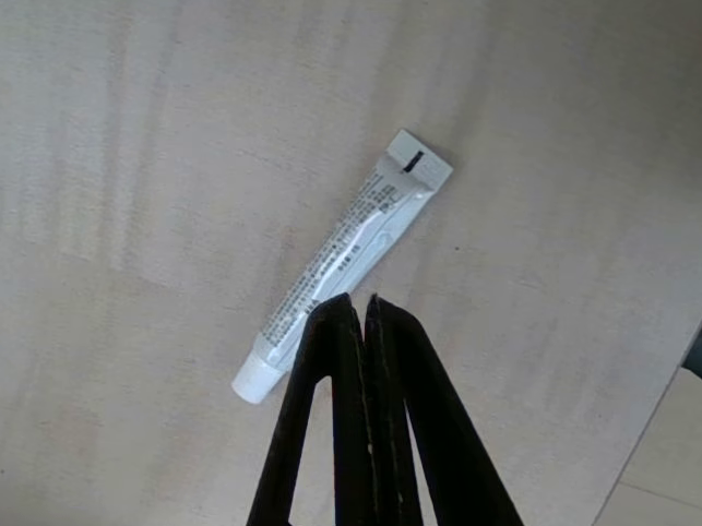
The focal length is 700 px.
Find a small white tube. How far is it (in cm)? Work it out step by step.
Position in the image: (411, 172)
Edges: (240, 395), (428, 148)
Span in pixels = sqrt((428 - 240)**2 + (395 - 148)**2) = 310 px
Physical span ~ 7.6 cm
Depth = focal length * physical span / span in pixels = 700 * 7.6 / 310 = 17.2 cm
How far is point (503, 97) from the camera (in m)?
0.162
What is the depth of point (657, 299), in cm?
17.3
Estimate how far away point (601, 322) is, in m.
0.176
